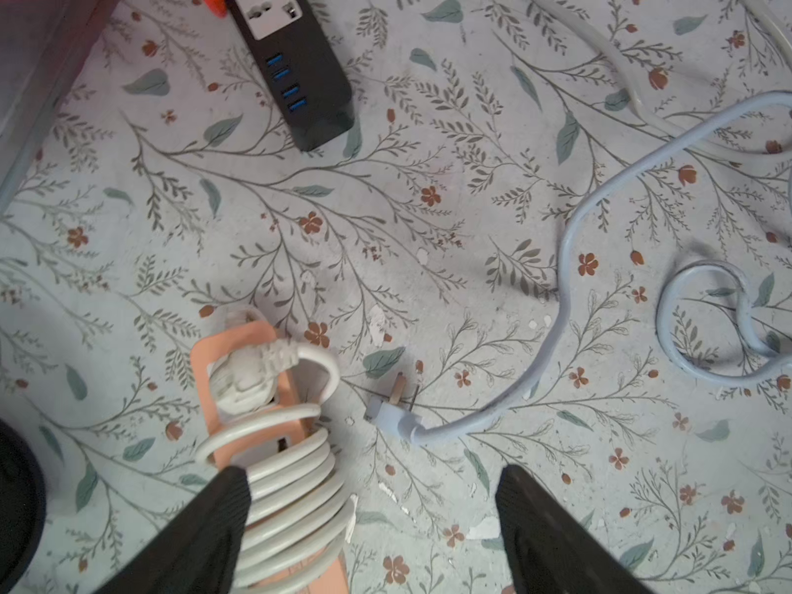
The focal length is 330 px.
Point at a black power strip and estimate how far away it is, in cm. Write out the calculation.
Position in the image: (298, 66)
Edges: (262, 78), (330, 44)
Apparent span = sqrt((330 - 262)^2 + (78 - 44)^2) = 76 px
Actual span: about 4.8 cm
Distance from the camera = focal length * actual span / apparent span = 330 * 4.8 / 76 = 20.8 cm
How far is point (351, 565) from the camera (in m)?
0.23
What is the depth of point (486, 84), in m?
0.25
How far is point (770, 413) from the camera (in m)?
0.24
